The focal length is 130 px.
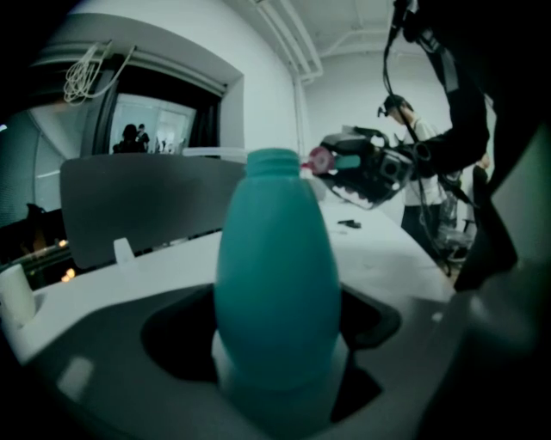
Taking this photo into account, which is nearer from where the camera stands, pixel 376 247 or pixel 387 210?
pixel 376 247

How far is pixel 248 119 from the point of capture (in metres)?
0.698

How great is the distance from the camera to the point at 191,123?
820 mm

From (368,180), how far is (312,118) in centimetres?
195.6

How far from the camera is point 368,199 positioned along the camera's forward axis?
16.5 centimetres

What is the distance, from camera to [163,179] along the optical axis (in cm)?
25.4

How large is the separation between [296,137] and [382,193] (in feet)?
5.315

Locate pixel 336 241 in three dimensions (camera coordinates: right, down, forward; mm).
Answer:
(151, 51, 314)

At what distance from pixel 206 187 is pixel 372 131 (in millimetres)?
423

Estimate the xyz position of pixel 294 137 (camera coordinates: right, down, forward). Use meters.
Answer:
(0.195, -0.990, 1.353)

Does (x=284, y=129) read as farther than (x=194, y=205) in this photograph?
Yes

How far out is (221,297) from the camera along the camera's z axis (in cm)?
6.2

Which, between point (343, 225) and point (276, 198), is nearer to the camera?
point (276, 198)

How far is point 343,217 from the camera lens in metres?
0.566

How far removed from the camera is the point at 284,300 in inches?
2.08

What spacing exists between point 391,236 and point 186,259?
20.84 inches

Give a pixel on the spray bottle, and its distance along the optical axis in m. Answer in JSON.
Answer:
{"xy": [276, 276], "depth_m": 0.055}

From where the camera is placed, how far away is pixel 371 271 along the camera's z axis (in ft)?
0.572
